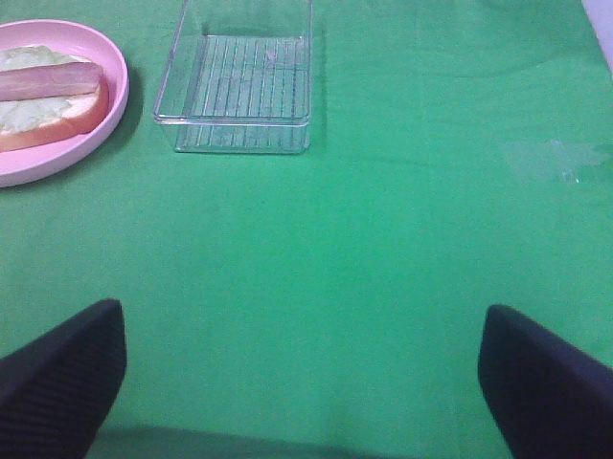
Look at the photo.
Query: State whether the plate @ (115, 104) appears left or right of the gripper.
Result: Left, no doubt.
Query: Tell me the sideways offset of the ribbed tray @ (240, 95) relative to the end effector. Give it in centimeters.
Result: 5.7 centimeters to the left.
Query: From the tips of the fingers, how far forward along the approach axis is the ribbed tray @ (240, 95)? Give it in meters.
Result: The ribbed tray @ (240, 95): 0.384 meters.
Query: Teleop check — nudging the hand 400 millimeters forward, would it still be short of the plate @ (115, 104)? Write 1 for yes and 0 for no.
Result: 0
